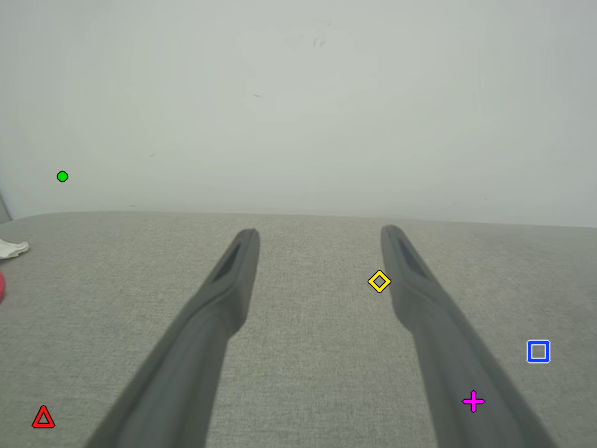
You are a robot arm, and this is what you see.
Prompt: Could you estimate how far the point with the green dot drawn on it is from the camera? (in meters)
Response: 0.671

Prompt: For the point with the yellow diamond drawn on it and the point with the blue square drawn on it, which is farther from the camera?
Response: point with the yellow diamond drawn on it

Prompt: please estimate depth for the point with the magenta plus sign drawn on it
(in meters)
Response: 0.051

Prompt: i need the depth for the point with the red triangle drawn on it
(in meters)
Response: 0.216

